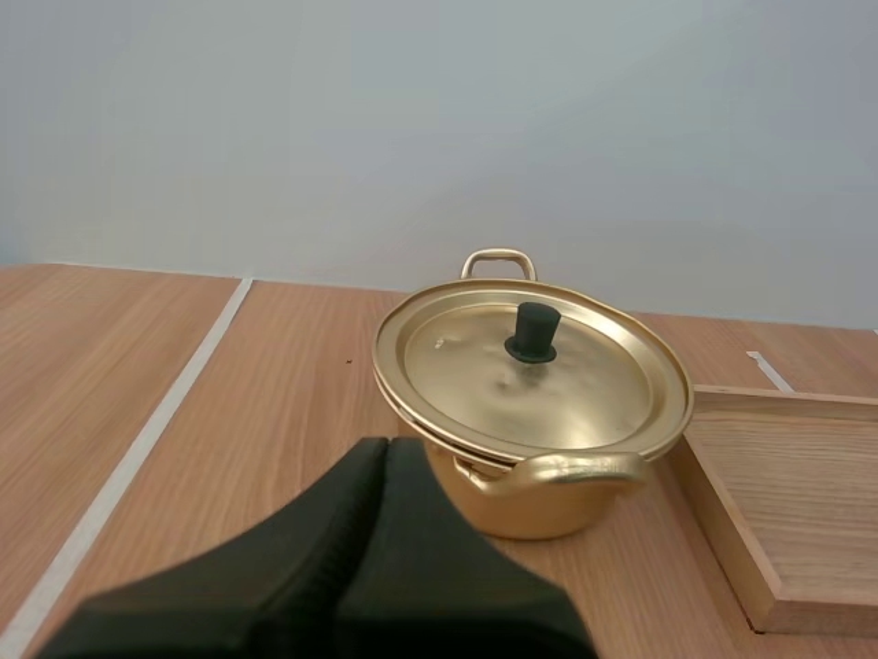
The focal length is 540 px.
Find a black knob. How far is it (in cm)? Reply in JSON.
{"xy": [538, 319], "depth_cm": 27.0}
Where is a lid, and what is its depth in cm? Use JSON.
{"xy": [511, 370], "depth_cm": 27.0}
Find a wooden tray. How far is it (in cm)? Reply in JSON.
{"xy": [775, 470], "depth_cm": 32.4}
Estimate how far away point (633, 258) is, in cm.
47.9
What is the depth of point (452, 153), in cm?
42.8
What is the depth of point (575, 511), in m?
0.248
